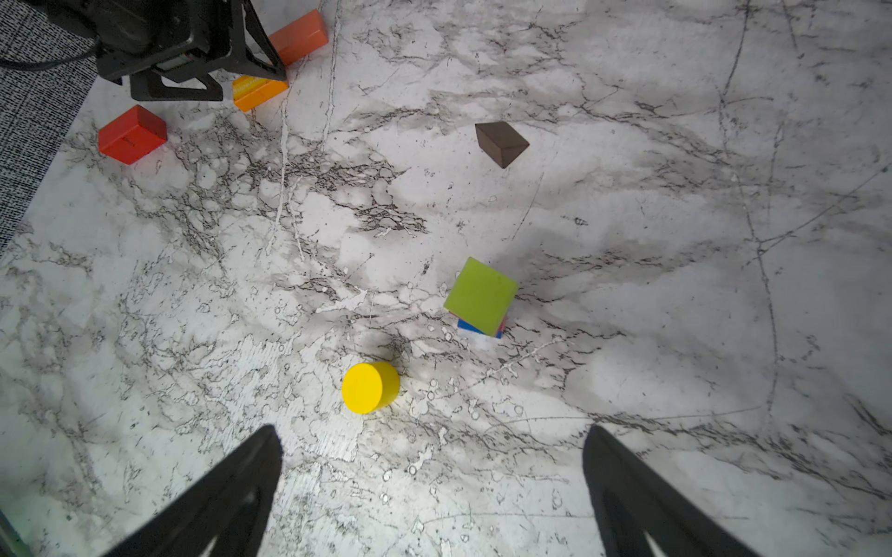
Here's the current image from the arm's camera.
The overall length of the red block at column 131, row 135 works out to 2.7 inches.
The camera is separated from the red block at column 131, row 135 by 13.5 inches.
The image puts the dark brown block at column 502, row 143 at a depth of 8.8 inches.
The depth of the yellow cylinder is 8.0 inches.
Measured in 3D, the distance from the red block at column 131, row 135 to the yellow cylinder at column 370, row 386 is 15.1 inches.
